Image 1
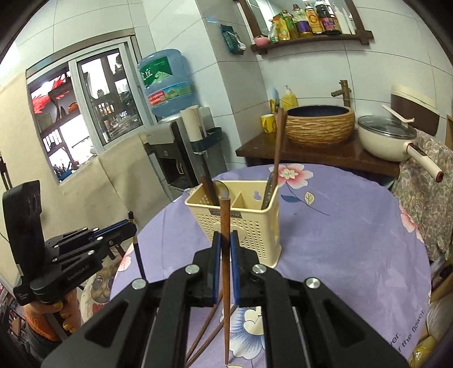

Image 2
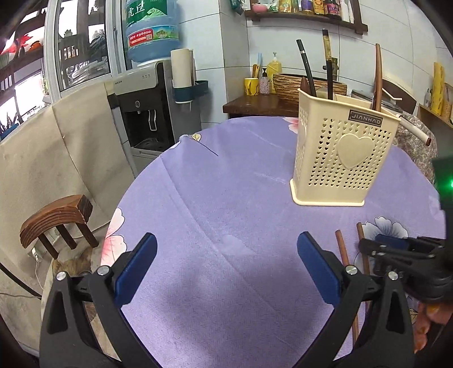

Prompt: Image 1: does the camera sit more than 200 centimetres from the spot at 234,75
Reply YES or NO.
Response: NO

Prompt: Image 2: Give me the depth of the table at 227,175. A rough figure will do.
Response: roughly 31 centimetres

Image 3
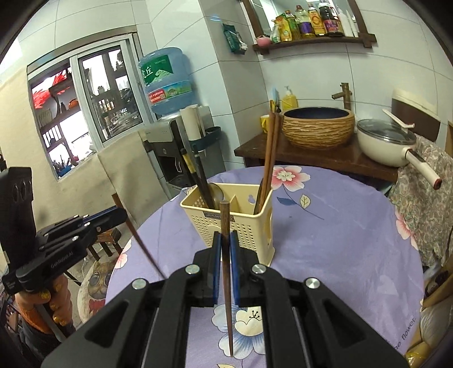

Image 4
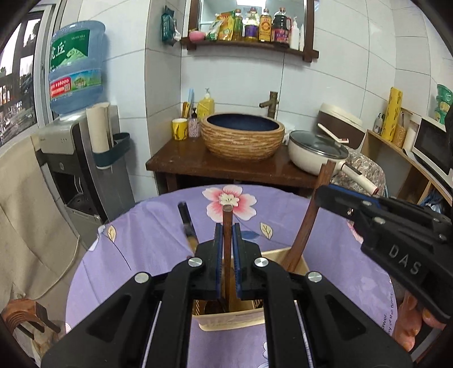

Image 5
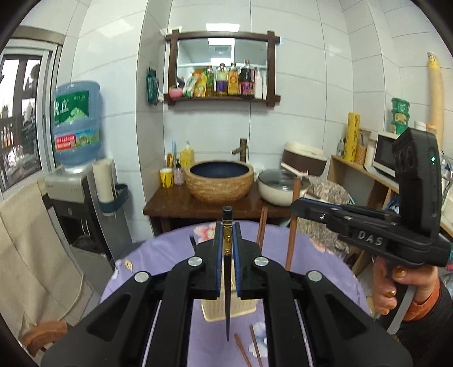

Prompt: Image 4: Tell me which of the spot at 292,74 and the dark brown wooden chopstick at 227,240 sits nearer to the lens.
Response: the dark brown wooden chopstick at 227,240

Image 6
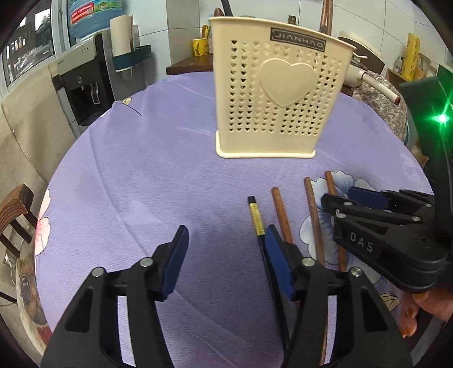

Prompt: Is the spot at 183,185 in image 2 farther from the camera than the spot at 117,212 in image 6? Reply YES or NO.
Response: YES

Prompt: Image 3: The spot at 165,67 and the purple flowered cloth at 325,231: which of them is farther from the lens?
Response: the spot at 165,67

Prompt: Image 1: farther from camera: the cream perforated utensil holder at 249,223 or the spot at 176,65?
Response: the spot at 176,65

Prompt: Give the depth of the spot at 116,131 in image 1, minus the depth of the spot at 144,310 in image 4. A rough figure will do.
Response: 85 centimetres

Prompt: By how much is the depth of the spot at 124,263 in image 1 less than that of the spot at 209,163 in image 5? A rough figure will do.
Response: 70 centimetres

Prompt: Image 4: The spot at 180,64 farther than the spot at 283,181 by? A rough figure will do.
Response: roughly 16 centimetres

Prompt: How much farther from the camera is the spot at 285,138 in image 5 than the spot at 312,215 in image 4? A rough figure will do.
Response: 98 centimetres

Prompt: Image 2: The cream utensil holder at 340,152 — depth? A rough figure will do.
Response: roughly 17 centimetres

